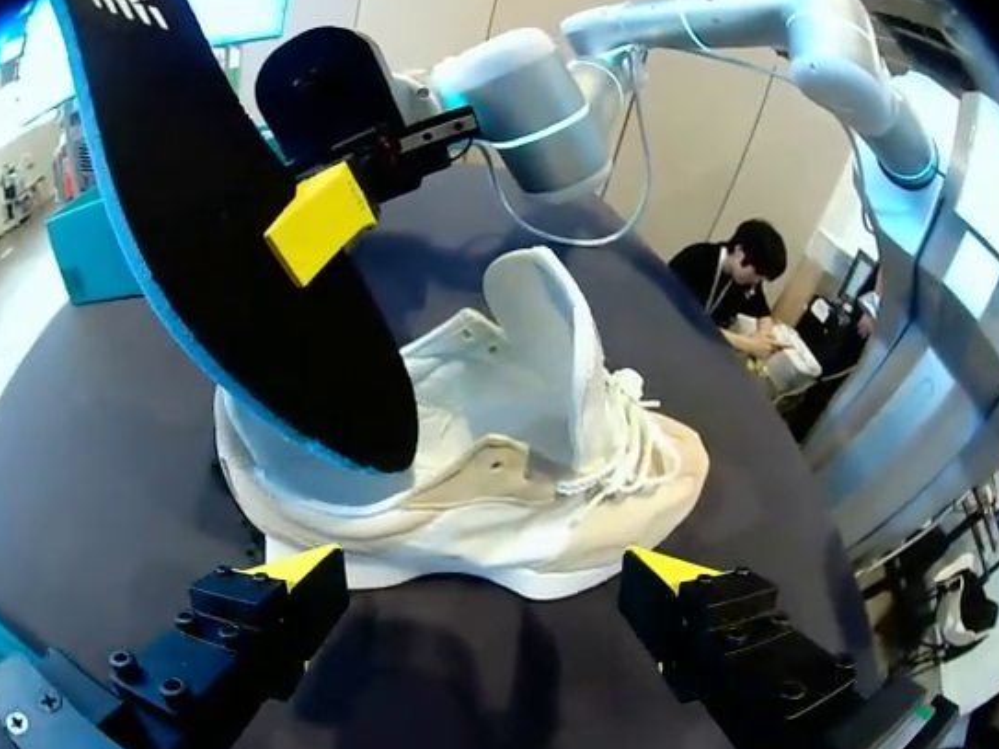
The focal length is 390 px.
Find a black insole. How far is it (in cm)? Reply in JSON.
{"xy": [192, 175], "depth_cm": 6.5}
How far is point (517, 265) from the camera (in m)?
0.136
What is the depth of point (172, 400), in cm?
24.5
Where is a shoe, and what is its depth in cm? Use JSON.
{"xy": [545, 470], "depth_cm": 14.3}
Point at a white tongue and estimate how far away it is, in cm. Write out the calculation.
Pixel: (536, 302)
Edges: (521, 250), (590, 470)
Size in the image = sqrt((590 - 521)^2 + (470 - 250)^2) = 231 px
Real size: about 8.6 cm
Distance = focal length * real size / size in the image = 390 * 8.6 / 231 = 14.5 cm
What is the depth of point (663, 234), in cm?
208.1
